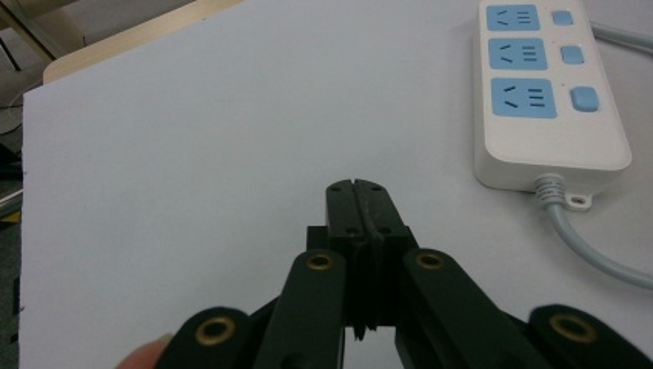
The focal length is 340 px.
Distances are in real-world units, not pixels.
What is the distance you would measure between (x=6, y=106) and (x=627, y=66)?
2.375 m

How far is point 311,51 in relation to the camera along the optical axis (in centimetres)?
31.1

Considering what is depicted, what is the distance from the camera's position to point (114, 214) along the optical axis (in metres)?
0.238

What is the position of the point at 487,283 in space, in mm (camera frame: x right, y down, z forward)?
(84, 52, 173)

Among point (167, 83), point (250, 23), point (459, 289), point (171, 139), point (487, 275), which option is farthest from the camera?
point (250, 23)

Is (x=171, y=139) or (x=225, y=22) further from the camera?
(x=225, y=22)

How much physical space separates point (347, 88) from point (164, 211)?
16.9cm

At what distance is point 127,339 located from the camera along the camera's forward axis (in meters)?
0.186

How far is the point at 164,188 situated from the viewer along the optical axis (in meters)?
0.245

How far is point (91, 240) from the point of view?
0.748 ft

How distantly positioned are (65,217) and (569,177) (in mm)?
330

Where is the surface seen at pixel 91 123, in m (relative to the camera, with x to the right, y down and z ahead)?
(-0.212, -0.055, 0.300)

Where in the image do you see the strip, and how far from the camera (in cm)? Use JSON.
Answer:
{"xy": [544, 93], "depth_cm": 20.4}

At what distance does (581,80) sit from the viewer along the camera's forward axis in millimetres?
205

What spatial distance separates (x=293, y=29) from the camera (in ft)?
1.100

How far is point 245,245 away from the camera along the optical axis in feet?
0.684

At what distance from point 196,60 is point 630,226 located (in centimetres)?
36.1

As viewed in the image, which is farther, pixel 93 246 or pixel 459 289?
pixel 93 246
